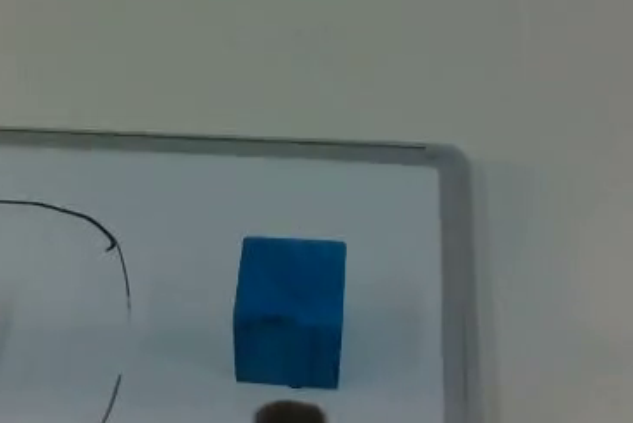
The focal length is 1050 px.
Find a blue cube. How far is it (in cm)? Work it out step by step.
Location: (287, 318)
Edge pixels: (284, 383), (291, 238)
Span in the image = √((291 − 284)² + (383 − 238)²) = 145 px
Physical span ≈ 6.7 cm
Depth = focal length × physical span / span in the image = 1050 × 6.7 / 145 = 48.5 cm
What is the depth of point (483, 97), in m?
0.63
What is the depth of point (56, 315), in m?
0.53
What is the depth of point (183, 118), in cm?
63.8
